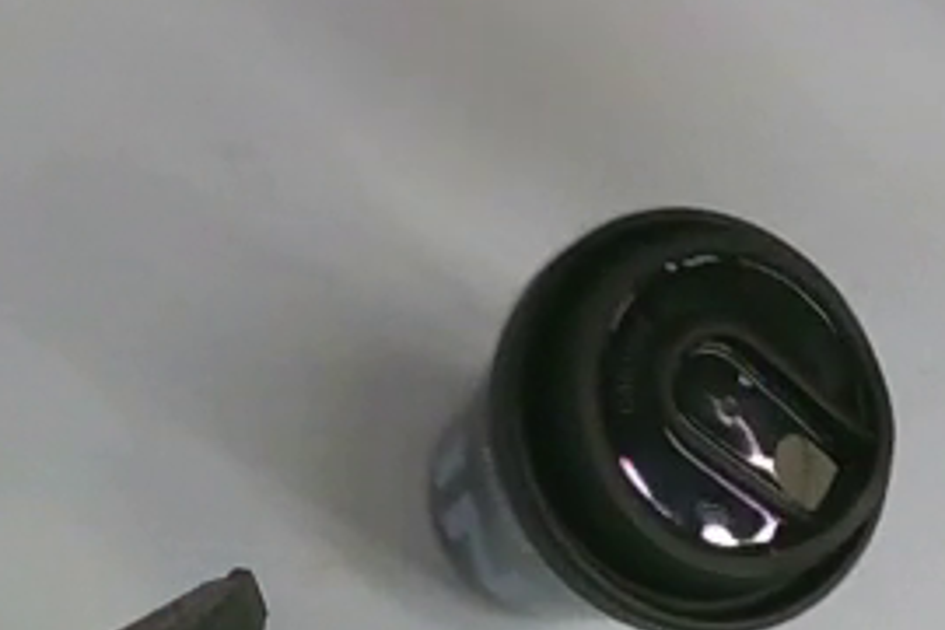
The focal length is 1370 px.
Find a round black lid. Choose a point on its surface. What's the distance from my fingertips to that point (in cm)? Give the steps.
Where the fingertips would meet: pixel (656, 614), depth ≈ 14.9 cm
Round black lid: pixel (705, 390), depth ≈ 27.1 cm
Ahead = object depth − fingertip depth = 27.1 − 14.9 = 12.2 cm
Right of the fingertips ≈ 0.8 cm
Down from the fingertips ≈ -3.0 cm
Distance = √(ahead² + right² + down²) = √(12.2² + 0.8² + (-3.0)²) = 12.6 cm
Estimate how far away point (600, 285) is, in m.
0.269
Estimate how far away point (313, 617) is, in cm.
33.4
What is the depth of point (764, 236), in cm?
28.8
